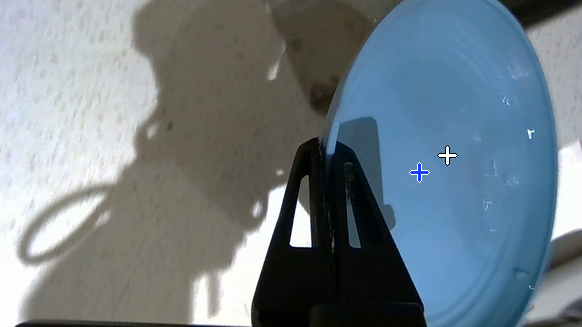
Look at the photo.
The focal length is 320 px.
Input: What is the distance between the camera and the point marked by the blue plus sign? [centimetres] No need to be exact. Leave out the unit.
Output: 16
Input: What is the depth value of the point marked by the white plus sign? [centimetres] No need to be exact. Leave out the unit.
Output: 16
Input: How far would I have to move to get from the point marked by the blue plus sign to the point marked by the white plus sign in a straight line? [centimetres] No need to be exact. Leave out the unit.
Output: 2
